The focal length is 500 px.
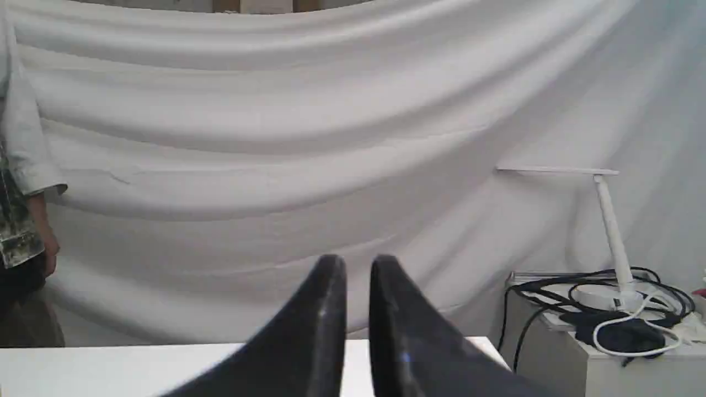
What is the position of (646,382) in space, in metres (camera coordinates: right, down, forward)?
(0.584, 0.426, 1.021)

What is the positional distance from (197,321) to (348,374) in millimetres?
586

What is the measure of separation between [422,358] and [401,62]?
101.6 cm

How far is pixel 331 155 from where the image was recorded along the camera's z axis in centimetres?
105.9

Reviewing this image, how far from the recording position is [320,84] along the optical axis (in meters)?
1.03

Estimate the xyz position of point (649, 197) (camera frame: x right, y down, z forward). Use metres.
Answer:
(0.709, 0.061, 1.229)

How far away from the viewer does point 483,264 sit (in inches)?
48.57

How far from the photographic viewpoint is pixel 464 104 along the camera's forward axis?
1.10 meters

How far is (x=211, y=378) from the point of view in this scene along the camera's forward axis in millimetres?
65

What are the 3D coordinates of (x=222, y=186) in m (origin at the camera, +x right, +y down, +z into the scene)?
(-0.272, 0.029, 1.020)

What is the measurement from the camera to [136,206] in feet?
3.27

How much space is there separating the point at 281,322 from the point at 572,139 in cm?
122.1

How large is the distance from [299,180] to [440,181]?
32.4 centimetres

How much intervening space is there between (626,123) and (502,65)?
35.6 centimetres

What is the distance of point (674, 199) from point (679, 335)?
34.6 cm

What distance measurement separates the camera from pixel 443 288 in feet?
4.01

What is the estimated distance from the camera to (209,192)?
1.02 meters

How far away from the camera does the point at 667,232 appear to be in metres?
1.25
